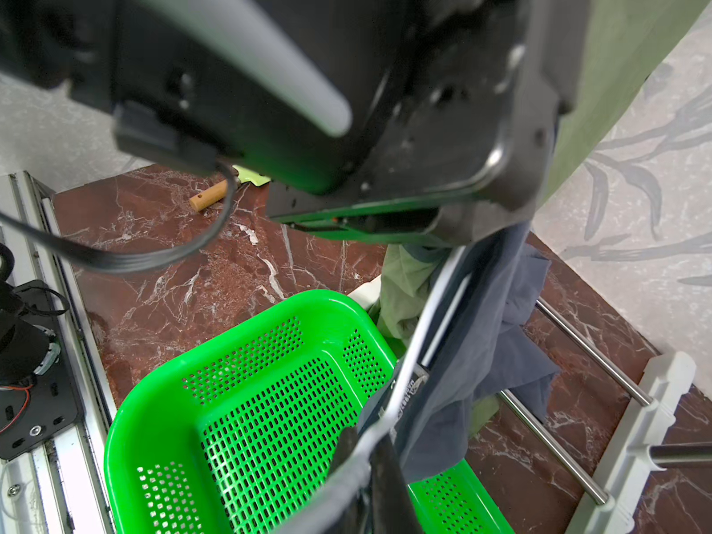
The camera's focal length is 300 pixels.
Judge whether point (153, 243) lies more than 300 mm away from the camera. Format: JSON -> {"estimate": true}
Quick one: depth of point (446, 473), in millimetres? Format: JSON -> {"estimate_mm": 294}
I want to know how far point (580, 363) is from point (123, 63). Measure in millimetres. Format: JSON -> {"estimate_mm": 596}
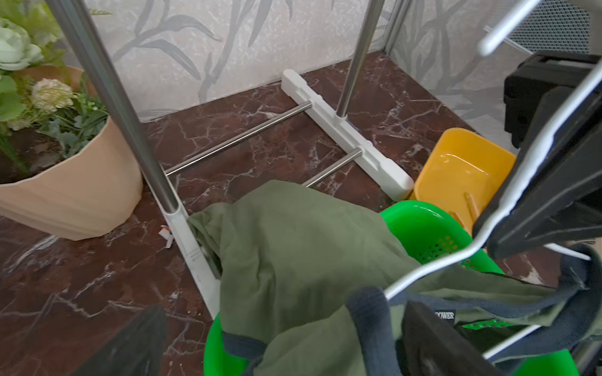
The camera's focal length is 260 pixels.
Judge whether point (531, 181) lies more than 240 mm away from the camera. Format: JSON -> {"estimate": false}
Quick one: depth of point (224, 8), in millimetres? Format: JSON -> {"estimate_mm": 501}
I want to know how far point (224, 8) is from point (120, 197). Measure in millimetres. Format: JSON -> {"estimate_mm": 392}
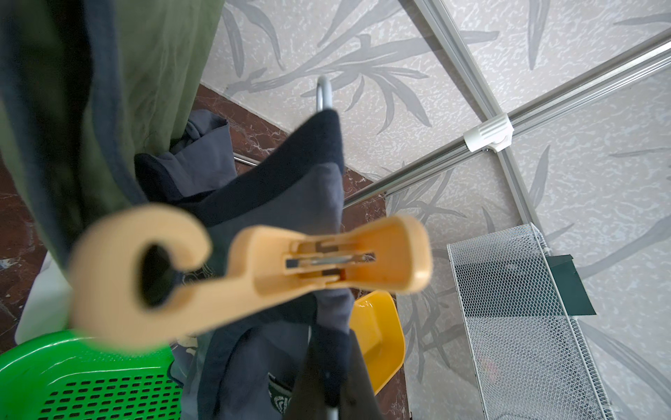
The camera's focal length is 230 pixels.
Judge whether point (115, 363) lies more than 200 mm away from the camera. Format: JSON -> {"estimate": true}
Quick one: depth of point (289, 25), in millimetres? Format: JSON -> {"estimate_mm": 423}
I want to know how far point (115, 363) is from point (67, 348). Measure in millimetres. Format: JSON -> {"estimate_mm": 57}
